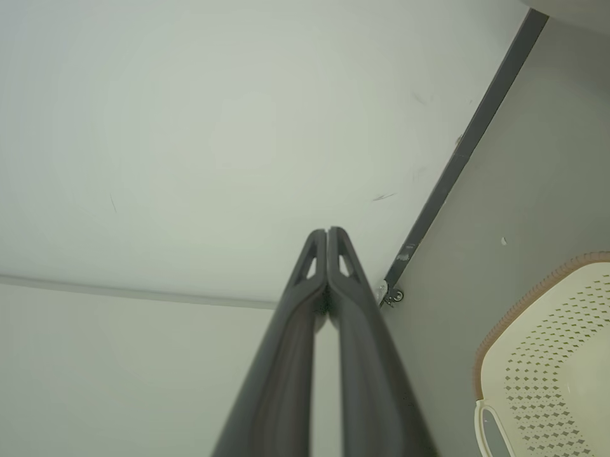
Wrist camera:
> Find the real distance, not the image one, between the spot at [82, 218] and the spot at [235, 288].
My estimate is 36.7 centimeters.
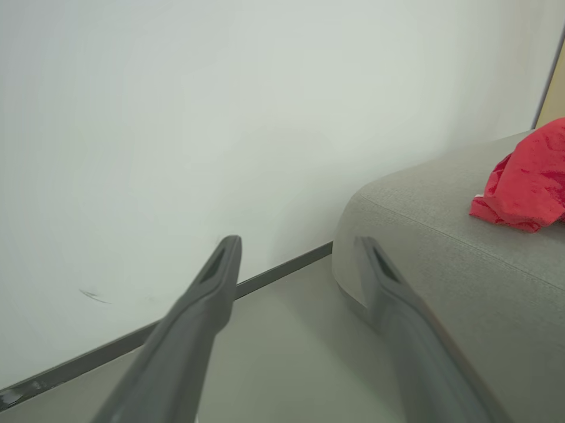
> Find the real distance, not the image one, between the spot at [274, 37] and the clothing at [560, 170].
My estimate is 53.7 centimeters.
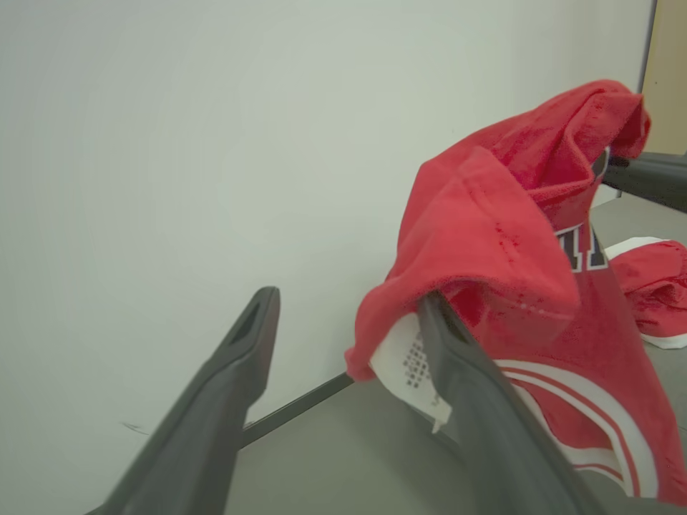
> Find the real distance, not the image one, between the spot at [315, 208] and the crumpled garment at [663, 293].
My estimate is 58.8 centimeters.
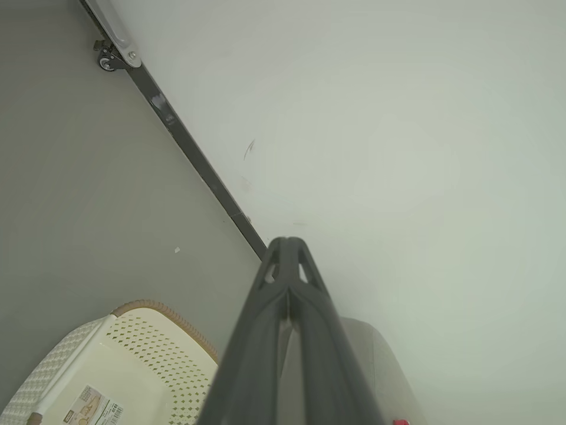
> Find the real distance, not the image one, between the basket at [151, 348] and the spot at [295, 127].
My estimate is 55.4 centimeters.
